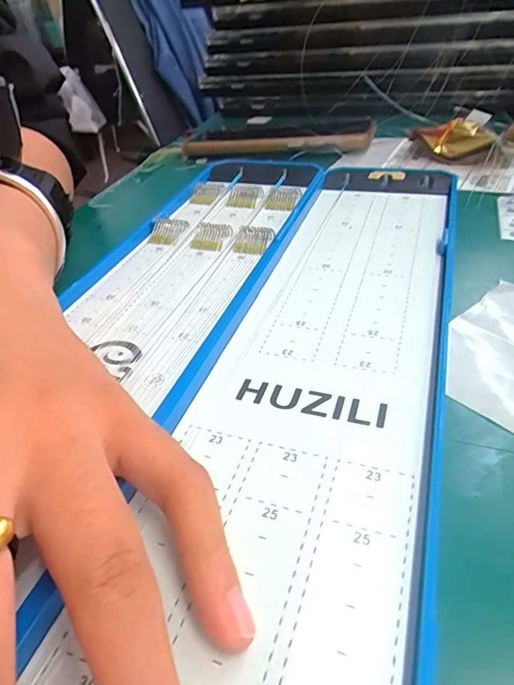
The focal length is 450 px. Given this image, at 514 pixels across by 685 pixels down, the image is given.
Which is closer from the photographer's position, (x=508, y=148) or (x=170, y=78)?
(x=508, y=148)

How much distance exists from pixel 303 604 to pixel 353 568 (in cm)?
1.5

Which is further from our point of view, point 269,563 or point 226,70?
point 226,70

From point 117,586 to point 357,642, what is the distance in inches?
2.14

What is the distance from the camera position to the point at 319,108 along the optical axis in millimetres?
513

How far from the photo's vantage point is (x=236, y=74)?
0.504 metres

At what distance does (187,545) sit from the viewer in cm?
10.8

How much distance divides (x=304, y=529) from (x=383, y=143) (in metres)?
0.359

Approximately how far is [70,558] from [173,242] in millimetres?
204

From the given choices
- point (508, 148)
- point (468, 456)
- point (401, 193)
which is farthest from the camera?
point (508, 148)

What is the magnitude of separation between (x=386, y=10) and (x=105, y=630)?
1.791 ft

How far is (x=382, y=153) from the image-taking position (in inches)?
15.34

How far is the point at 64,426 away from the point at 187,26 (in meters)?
0.886

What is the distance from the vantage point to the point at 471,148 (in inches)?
13.18

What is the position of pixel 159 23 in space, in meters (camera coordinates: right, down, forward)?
(-0.163, -0.532, 0.754)

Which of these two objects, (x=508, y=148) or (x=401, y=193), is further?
(x=508, y=148)

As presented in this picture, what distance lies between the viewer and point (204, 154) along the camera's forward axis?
15.54 inches

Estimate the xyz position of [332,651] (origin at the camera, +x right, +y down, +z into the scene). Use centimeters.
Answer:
(1.7, 6.8, 9.9)

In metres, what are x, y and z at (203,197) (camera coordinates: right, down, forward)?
(-0.037, -0.100, 0.311)

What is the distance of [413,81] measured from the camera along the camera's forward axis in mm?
484

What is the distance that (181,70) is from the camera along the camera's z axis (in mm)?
791

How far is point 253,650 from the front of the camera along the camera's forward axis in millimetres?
100

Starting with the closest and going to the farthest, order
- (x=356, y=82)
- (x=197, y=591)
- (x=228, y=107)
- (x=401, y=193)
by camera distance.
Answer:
1. (x=197, y=591)
2. (x=401, y=193)
3. (x=356, y=82)
4. (x=228, y=107)
